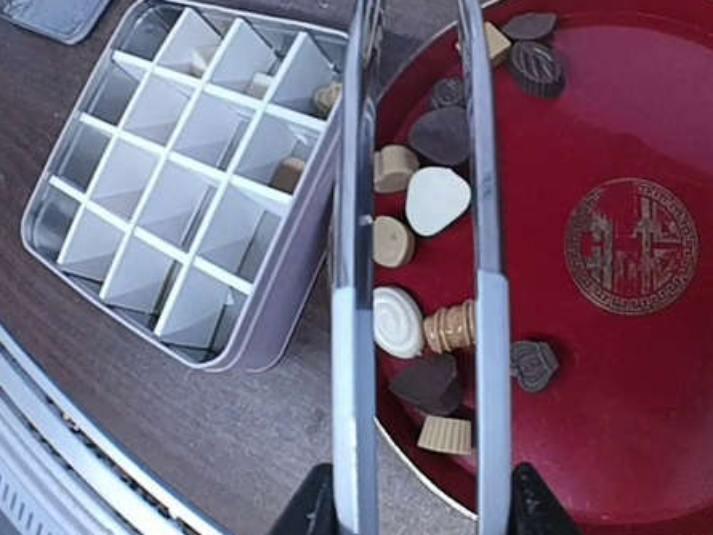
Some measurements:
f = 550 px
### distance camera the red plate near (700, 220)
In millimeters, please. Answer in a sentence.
The red plate near (700, 220) is at a depth of 253 mm.

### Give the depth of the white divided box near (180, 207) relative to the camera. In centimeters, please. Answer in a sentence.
The white divided box near (180, 207) is at a depth of 29.8 cm.

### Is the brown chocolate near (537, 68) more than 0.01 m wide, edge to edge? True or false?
true

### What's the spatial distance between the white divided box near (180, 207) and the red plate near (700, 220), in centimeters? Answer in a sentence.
The distance separating the white divided box near (180, 207) and the red plate near (700, 220) is roughly 28.7 cm.

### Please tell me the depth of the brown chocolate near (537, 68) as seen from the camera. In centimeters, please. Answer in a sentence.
The brown chocolate near (537, 68) lies at roughly 28.1 cm from the camera.

